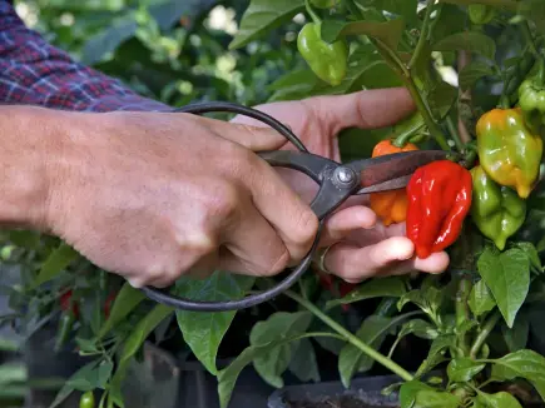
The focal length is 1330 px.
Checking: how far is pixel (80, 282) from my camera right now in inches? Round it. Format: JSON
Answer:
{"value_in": 36}
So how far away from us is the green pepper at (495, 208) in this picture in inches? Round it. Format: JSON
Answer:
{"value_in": 26}
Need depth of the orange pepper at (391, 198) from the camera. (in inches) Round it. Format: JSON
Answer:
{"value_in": 28}
